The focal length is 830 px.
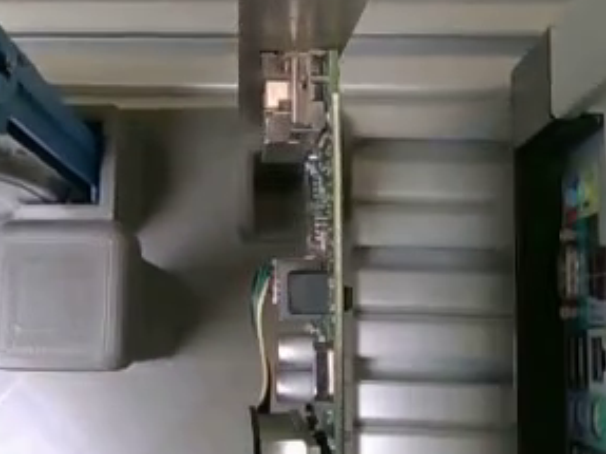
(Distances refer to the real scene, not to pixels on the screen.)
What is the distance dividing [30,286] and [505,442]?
7.82 inches

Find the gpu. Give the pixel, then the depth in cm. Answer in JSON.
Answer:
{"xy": [305, 307], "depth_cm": 14.6}

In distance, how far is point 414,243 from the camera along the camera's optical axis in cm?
30.7

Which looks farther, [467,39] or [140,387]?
[467,39]

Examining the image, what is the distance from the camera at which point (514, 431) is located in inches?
11.76

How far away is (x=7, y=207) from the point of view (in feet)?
0.902

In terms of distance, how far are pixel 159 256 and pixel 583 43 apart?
157mm

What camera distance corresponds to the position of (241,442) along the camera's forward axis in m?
0.292

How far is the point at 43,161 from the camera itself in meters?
0.230

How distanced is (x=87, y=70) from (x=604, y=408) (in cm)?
21.5

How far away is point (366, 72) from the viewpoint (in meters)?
0.316

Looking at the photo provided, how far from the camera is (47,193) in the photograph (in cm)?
25.2

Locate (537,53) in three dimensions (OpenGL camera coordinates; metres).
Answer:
(0.074, 0.055, -0.273)

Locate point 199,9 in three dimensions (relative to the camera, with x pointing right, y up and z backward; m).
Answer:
(-0.040, 0.084, -0.319)

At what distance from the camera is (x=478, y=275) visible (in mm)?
306

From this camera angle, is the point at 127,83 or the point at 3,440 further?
the point at 127,83

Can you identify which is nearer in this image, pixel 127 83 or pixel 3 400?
pixel 3 400

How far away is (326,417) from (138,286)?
0.052 m
